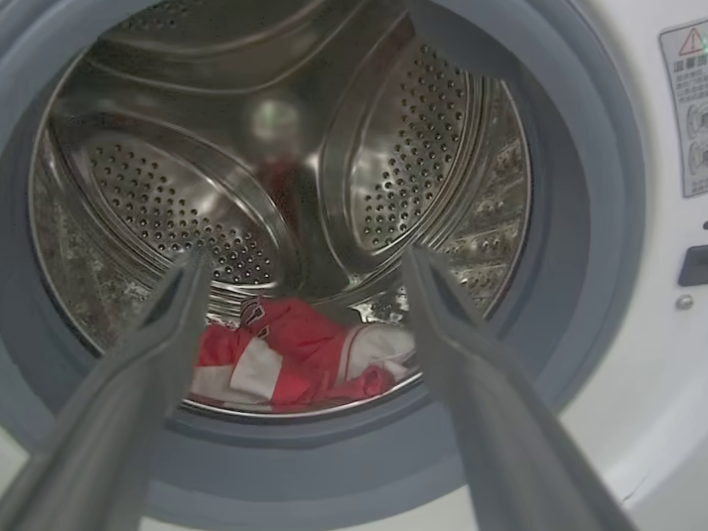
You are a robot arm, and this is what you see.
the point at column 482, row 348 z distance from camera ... 7.7cm
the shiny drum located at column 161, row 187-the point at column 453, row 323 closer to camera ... the point at column 453, row 323
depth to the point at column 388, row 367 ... 40.8cm
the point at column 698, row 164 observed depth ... 22.8cm
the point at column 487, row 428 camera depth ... 6.8cm
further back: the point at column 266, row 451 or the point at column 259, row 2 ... the point at column 259, row 2
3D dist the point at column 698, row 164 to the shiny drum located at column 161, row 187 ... 53.8cm
